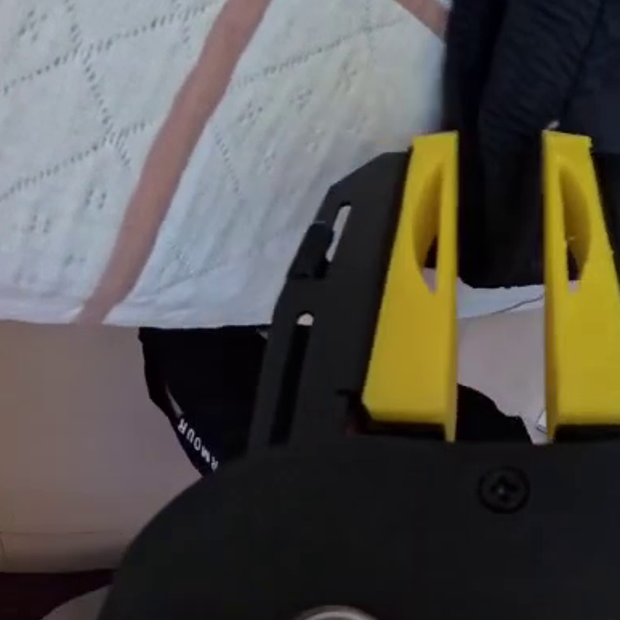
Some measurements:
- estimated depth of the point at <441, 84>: 15cm
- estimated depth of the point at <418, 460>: 6cm
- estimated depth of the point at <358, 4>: 12cm
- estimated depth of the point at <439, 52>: 15cm
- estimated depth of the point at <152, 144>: 12cm
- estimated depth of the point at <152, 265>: 14cm
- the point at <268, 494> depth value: 6cm
